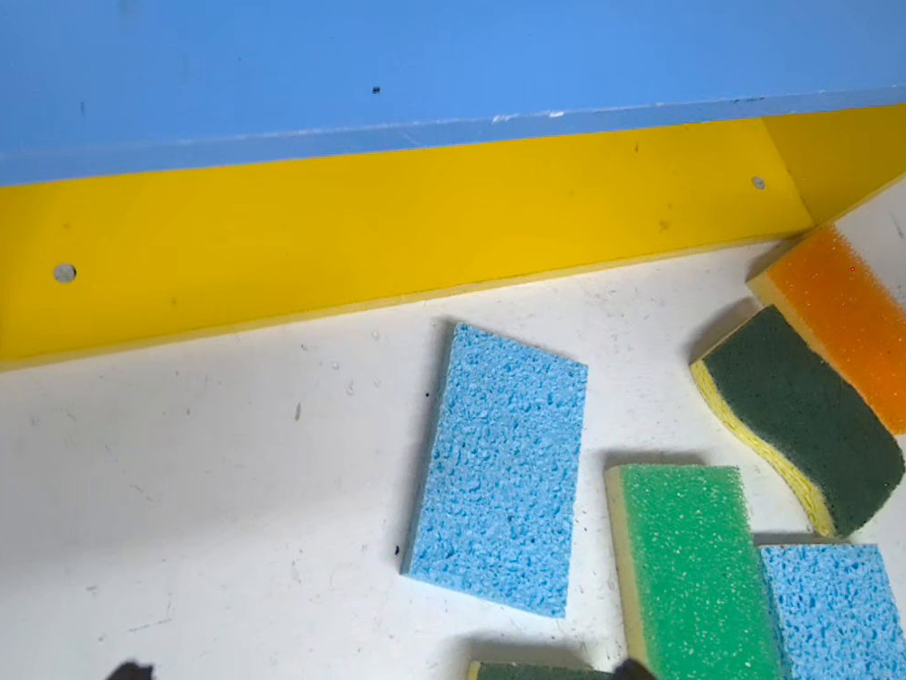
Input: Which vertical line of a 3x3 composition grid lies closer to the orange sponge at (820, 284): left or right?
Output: right
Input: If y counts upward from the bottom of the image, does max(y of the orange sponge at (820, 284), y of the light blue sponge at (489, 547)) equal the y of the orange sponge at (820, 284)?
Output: yes
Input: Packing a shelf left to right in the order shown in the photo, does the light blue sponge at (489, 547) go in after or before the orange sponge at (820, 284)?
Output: before
